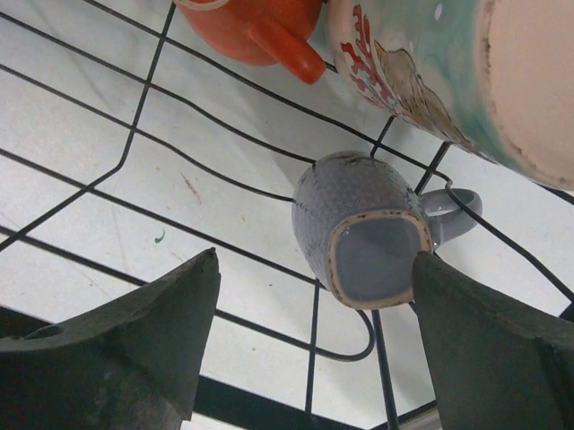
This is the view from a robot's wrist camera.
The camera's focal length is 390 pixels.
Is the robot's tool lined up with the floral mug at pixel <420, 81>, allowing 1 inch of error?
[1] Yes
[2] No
[2] No

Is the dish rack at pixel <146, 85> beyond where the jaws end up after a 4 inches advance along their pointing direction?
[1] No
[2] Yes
[2] Yes

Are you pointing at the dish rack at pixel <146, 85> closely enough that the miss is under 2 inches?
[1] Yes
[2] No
[2] No

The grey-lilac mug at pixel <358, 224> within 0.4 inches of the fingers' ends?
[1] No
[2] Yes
[1] No

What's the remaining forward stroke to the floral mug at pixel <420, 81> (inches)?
0.4 inches

